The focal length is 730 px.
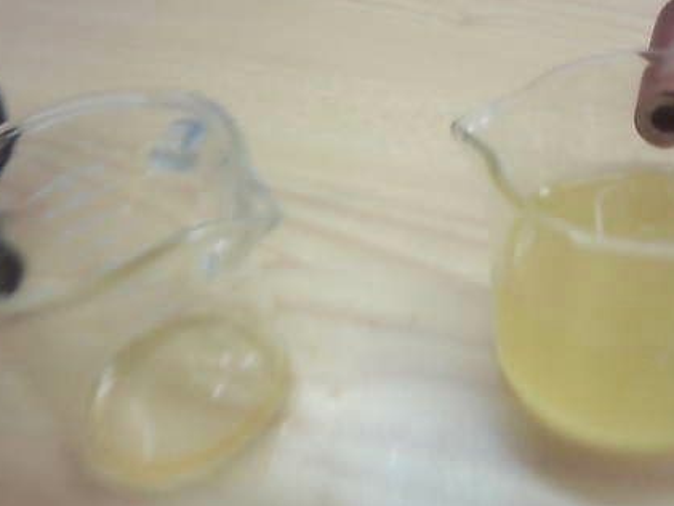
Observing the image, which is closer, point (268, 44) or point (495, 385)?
point (495, 385)

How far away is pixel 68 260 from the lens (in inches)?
8.53

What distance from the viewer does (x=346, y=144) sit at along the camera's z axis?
237 millimetres

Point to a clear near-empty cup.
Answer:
[114,265]

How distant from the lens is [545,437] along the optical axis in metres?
0.146

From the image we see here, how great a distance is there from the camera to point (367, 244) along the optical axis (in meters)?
0.200

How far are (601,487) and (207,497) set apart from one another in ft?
0.260

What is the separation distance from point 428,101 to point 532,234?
0.079m

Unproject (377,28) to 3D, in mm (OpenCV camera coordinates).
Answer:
(16, -89, 294)

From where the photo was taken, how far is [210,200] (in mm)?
228

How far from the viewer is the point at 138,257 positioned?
211 mm

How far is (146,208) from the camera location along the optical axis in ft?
0.753

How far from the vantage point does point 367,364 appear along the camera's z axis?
6.65 inches

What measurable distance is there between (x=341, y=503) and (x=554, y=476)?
4.3 cm

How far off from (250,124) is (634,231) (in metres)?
0.134

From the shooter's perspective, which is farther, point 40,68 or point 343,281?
point 40,68

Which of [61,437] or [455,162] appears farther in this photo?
[455,162]

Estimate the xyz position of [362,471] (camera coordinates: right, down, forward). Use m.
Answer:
(0.005, 0.045, 0.148)
